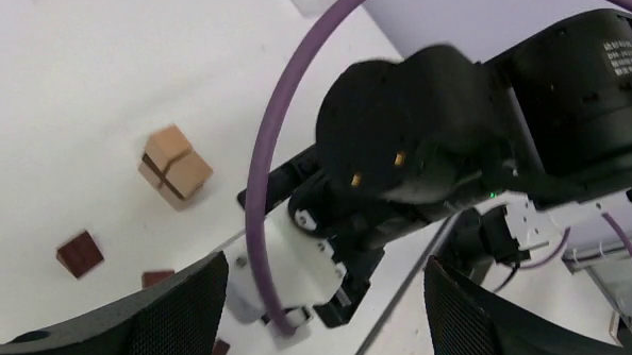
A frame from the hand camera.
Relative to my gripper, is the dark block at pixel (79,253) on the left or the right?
Left, judging by the image.
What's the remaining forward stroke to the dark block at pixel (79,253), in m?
About 0.126 metres, forward only.
